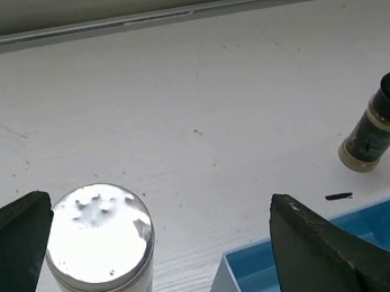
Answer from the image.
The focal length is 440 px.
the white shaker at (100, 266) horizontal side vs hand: left
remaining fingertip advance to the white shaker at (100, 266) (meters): 0.013
